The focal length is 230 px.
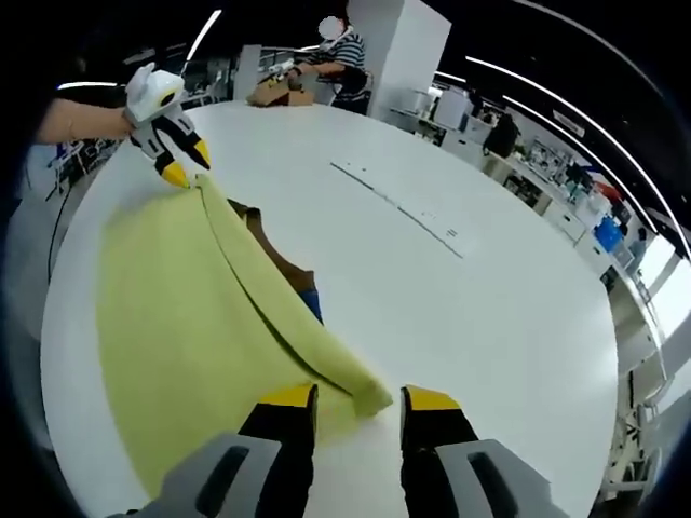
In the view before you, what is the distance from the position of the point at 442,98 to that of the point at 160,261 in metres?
2.481

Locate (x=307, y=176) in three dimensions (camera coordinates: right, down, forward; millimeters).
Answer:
(-78, -167, 338)

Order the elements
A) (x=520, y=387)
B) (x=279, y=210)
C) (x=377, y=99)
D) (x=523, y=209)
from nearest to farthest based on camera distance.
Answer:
(x=520, y=387) → (x=279, y=210) → (x=523, y=209) → (x=377, y=99)

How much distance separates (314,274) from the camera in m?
0.208

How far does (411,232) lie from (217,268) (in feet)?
0.758

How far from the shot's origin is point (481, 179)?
0.585 m

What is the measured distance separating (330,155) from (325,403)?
444 mm

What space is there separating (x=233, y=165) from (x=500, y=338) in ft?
1.571

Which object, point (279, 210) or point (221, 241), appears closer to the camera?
point (221, 241)

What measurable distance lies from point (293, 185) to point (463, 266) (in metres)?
0.264

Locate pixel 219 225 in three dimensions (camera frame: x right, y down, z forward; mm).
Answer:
(-148, -60, 214)

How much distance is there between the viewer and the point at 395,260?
0.804ft

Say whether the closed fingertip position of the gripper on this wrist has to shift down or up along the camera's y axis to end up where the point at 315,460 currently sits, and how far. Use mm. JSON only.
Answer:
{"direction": "down", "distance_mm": 58}

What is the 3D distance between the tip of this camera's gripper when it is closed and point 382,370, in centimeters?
3.8

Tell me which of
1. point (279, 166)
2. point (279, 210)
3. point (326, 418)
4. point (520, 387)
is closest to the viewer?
point (326, 418)

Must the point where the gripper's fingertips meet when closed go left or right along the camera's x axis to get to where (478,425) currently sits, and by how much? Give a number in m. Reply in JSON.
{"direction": "right", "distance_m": 0.090}

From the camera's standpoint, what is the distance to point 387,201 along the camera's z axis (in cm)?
33.1

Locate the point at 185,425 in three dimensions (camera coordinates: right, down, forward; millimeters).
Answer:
(-114, 98, 97)

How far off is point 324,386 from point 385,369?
1.94 inches

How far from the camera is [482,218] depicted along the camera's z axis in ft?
1.253

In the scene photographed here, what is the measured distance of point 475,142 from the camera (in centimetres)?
157.9

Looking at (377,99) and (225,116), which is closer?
(225,116)

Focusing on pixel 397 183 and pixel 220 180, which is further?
pixel 397 183

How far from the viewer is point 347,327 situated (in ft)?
0.590

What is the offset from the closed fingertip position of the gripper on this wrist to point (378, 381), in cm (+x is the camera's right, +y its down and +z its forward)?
(0.4, 1.1, 1.1)

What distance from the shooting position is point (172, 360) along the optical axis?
121mm

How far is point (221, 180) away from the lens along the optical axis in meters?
0.295
